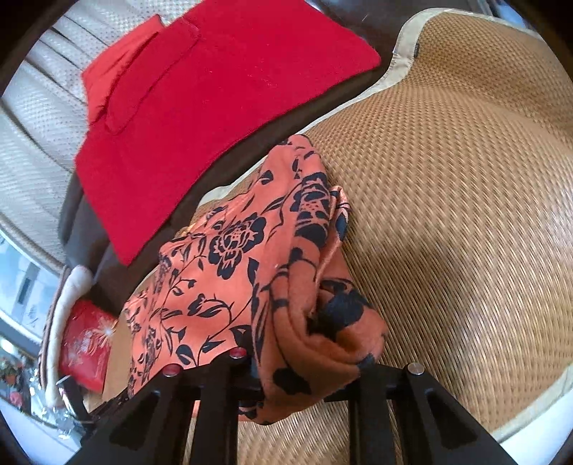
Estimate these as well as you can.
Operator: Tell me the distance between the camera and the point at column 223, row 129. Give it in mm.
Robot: ~401 mm
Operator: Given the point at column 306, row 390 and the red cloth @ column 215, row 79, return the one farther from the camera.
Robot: the red cloth @ column 215, row 79
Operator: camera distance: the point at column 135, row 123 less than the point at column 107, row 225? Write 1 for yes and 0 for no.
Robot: 1
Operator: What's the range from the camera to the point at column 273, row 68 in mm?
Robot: ~356 mm
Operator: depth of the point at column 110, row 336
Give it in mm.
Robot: ~543 mm
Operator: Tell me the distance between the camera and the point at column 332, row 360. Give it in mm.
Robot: ~68 mm
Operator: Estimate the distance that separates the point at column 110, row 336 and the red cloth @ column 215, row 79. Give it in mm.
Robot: ~860 mm
